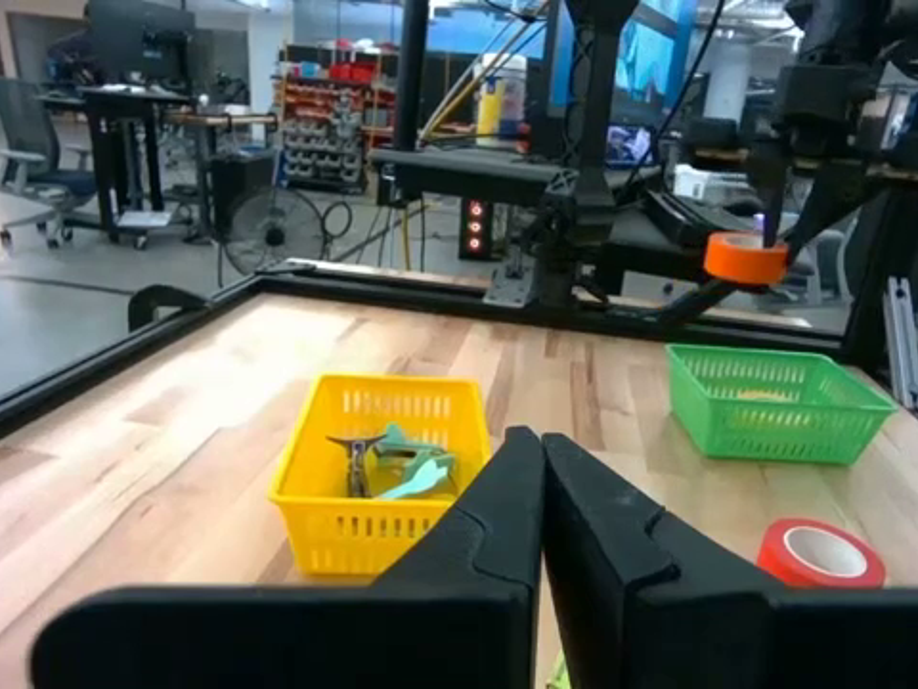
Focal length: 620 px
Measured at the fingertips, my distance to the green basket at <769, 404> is 43 centimeters.
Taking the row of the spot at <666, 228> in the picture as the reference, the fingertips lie below it.
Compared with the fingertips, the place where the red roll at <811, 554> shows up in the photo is lower.
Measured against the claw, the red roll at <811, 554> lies right.
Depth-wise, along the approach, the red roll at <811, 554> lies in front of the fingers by 21 centimeters.
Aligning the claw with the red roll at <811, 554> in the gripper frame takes 19 centimeters right and 19 centimeters down.
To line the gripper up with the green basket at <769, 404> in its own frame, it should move 21 centimeters right and 15 centimeters down.
